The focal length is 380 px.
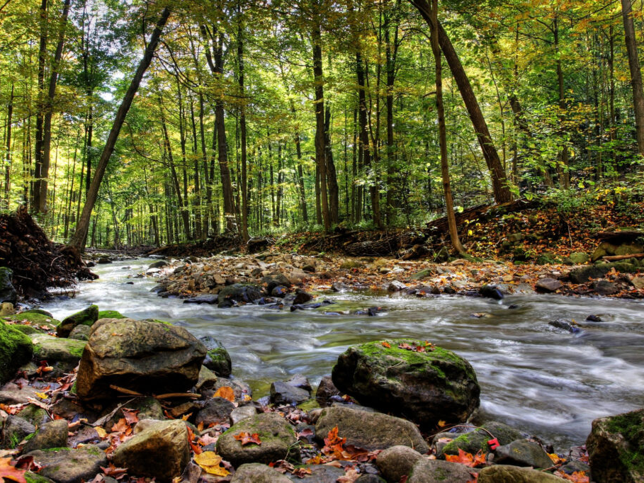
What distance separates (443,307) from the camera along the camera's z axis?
7453 mm

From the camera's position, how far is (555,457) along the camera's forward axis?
2.38 m

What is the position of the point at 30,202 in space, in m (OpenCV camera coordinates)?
(-13.87, -1.84, 18.13)

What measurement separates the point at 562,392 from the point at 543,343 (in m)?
1.70

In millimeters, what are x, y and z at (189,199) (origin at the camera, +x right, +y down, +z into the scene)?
(-7593, -2416, 21835)

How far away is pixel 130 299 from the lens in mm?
8744

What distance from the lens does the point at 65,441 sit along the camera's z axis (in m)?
2.26

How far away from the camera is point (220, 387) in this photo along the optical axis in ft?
11.1

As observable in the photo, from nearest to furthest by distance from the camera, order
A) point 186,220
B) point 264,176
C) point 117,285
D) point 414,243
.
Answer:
point 117,285 < point 414,243 < point 186,220 < point 264,176

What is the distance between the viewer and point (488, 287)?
26.2 feet

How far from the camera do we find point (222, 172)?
61.2ft

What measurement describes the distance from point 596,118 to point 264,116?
14562 millimetres

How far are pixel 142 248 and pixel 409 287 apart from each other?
3151 centimetres

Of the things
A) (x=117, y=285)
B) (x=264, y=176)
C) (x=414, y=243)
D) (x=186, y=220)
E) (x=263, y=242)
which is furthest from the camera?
(x=264, y=176)

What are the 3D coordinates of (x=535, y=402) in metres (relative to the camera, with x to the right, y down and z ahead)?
(1.94, 1.46, 3.47)

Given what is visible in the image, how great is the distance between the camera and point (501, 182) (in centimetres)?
1192

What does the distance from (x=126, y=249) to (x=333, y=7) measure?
103 ft

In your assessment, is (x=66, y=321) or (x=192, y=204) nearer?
(x=66, y=321)

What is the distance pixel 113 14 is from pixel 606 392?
780 inches

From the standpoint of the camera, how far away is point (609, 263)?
802 cm

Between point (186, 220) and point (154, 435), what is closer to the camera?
point (154, 435)

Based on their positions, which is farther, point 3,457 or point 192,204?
point 192,204

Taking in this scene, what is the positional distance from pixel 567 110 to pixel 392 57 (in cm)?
716
